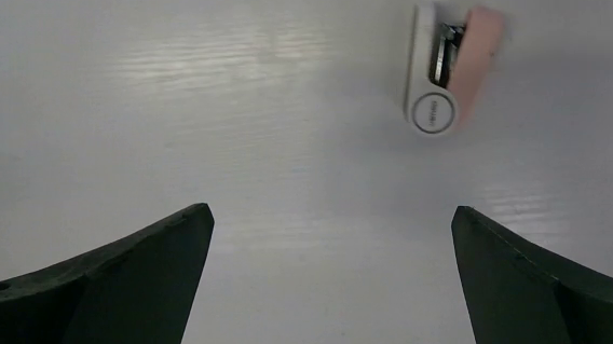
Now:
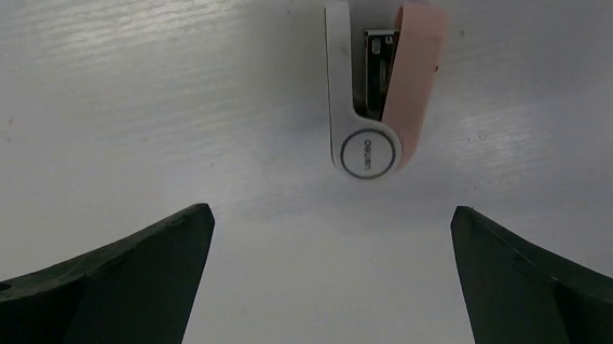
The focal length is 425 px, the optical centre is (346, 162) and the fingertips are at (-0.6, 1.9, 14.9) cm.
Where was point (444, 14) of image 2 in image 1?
[501, 15]
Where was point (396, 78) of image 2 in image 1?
[461, 58]
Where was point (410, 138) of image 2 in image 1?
[466, 106]
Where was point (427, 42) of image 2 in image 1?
[488, 32]
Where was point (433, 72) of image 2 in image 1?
[489, 57]
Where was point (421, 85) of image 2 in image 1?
[479, 66]
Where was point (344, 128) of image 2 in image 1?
[418, 89]
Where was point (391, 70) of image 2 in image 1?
[458, 53]
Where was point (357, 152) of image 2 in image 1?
[426, 110]
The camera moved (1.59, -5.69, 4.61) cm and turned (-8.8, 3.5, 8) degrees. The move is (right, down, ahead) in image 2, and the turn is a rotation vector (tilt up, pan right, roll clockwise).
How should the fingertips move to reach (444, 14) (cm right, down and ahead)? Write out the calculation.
Same point in image 1: (501, 15)
Lens distortion: small
With the camera's turn undone = (501, 15) rotated by (8.8, -3.5, -8) degrees = (455, -79)
Shift in y = -79 - 14 = -93 px
Pixels from centre = -79 - 162 = -241 px
Depth = (focal length * move down - pixels from centre * move ahead) / shift = (425 * (-5.69) - (-241) * 4.61) / (-93) = (-2418.25 - (-1111.01)) / (-93) = -1307.24 / (-93) = 14.1 cm
Right of the camera = (x - centre x) * depth / focal length = (444 - 346) * 14.1 / 425 = 3.3 cm
Down from the camera = (y - centre y) * depth / focal length = (14 - 162) * 14.1 / 425 = -4.9 cm
Offset = (right, down, depth) - fingertips = (3.3, -4.9, 14.1) - (-0.6, 1.9, 14.9) = (3.9, -6.8, -0.8) cm
Would the fingertips close on that exact spot? no
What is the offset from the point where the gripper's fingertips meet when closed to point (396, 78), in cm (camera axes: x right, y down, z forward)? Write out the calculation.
Same point in image 1: (461, 58)
Lens distortion: small
With the camera's turn undone = (461, 58) rotated by (8.8, -3.5, -8) degrees = (418, -26)
Shift in y = -26 - 78 = -104 px
Pixels from centre = -26 - 162 = -188 px
Depth = (focal length * move down - pixels from centre * move ahead) / shift = (425 * (-5.69) - (-188) * 4.61) / (-104) = (-2418.25 - (-866.68)) / (-104) = -1551.57 / (-104) = 14.9 cm
Right of the camera = (x - centre x) * depth / focal length = (396 - 346) * 14.9 / 425 = 1.8 cm
Down from the camera = (y - centre y) * depth / focal length = (78 - 162) * 14.9 / 425 = -2.9 cm
Offset = (right, down, depth) - fingertips = (1.8, -2.9, 14.9) - (-0.6, 1.9, 14.9) = (2.4, -4.8, 0.0) cm
Would the fingertips close on that exact spot? no
